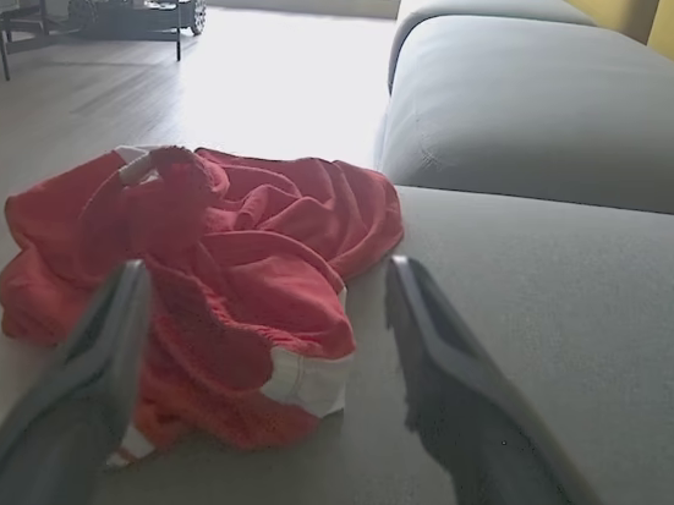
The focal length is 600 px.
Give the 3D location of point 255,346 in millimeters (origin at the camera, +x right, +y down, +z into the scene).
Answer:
(-35, 39, 251)

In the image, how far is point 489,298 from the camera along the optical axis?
1.275 ft

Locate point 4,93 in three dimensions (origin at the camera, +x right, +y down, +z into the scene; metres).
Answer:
(-1.138, -0.546, 1.906)

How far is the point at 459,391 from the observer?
0.254 feet

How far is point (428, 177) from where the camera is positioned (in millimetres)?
757

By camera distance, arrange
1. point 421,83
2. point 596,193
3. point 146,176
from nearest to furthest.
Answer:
1. point 146,176
2. point 596,193
3. point 421,83

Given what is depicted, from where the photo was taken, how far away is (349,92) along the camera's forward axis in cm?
226.5

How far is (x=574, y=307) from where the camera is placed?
0.388 meters

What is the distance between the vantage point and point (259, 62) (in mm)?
2552

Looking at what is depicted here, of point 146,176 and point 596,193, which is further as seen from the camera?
point 596,193

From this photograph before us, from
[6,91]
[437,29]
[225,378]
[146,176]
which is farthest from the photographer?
[6,91]

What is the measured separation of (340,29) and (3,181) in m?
2.410

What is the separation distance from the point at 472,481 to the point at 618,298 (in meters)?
0.362

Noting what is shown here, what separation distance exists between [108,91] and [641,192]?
5.945 ft

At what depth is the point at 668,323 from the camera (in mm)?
379

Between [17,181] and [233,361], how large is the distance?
1.327 m

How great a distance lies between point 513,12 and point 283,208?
1666mm

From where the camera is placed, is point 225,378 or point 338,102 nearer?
point 225,378

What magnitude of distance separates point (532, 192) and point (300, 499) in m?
0.564

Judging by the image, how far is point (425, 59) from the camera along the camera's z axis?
1.208 m

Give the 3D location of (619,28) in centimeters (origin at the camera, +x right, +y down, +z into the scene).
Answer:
(80.7, -64.5, 178.3)

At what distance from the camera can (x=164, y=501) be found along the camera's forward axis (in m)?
0.251

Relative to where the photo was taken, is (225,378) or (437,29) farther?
(437,29)
